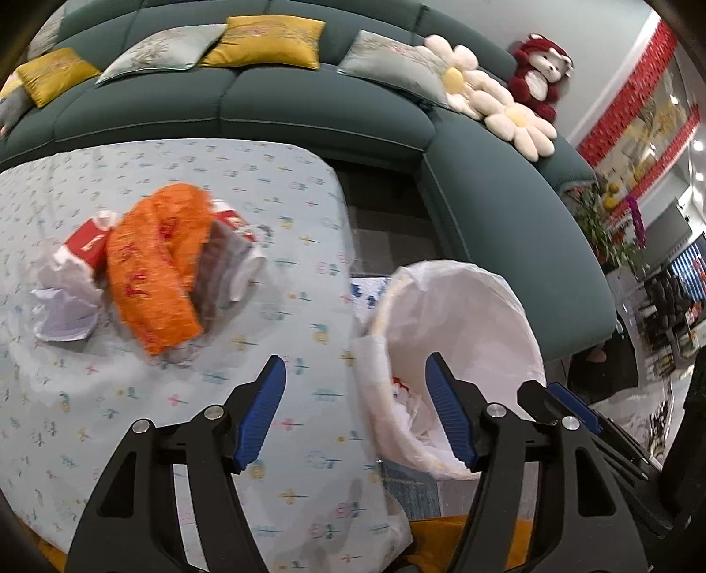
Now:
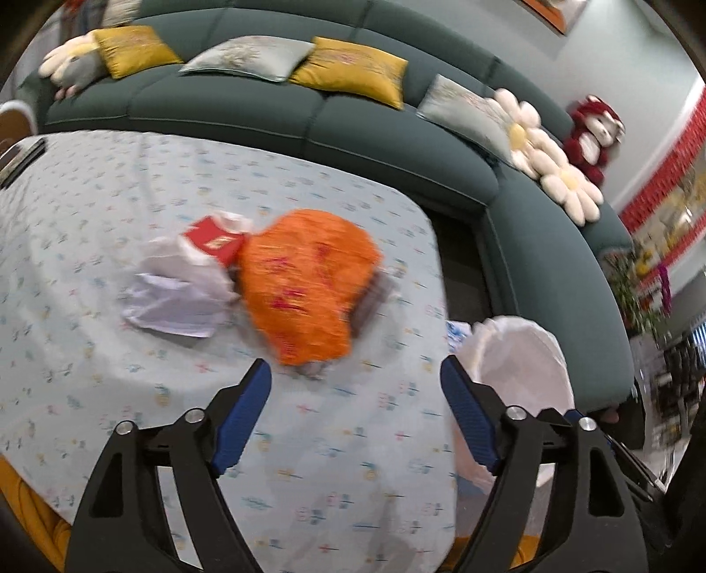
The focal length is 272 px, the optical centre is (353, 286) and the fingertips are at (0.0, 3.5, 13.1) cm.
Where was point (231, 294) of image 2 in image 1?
[98, 291]
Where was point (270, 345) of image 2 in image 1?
[137, 336]
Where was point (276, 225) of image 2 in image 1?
[133, 211]
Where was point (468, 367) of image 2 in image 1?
[372, 332]
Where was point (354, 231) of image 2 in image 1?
[199, 195]
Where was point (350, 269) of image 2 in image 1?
[189, 239]
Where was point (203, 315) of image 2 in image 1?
[85, 317]
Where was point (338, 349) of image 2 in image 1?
[182, 330]
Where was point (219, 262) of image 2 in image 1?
[85, 263]
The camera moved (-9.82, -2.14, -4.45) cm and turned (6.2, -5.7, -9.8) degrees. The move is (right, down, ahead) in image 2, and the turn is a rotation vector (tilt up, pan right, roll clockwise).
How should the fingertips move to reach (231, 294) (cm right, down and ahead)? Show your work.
In image 1: (98, 291)
Lens distortion: too large to triangulate
Depth ~ 22.0 cm
Right of the camera ~ -10.7 cm
Down from the camera ~ 0.7 cm
Offset = (right, down, depth) - fingertips = (-10.7, 0.7, 22.0) - (0.0, 3.5, 13.1) = (-10.7, -2.8, 8.9) cm
Between the fingers? no
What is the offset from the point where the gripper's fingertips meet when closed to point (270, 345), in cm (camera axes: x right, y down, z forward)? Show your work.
In image 1: (137, 336)
Lens distortion: too large to triangulate
Depth ~ 24.1 cm
Right of the camera ~ -7.8 cm
Down from the camera ~ 5.5 cm
Offset = (right, down, depth) - fingertips = (-7.8, 5.5, 24.1) - (0.0, 3.5, 13.1) = (-7.8, 2.0, 11.0) cm
Between the fingers? no
